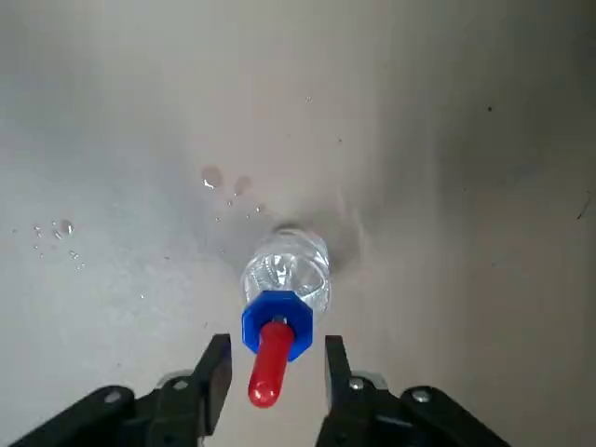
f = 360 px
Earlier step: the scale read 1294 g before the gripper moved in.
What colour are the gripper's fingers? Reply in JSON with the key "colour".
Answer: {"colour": "black"}
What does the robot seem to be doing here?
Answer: It seems to be reaching its gripper towards a small clear container with a red-tipped piece on top.
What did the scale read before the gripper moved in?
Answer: 1294 g
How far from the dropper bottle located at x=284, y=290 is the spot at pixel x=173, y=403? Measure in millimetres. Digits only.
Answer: 96
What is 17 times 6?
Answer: 102
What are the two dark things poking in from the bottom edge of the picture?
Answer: They are the two fingers of the gripper.
